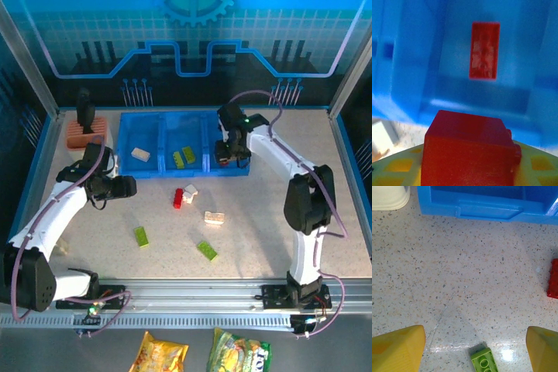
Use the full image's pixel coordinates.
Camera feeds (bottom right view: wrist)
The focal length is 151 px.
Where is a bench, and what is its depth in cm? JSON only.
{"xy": [426, 283], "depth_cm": 20.3}
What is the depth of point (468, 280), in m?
0.22
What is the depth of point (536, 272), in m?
0.24
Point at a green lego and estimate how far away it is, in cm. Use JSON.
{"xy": [484, 362], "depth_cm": 21.8}
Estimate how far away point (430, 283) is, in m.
0.20
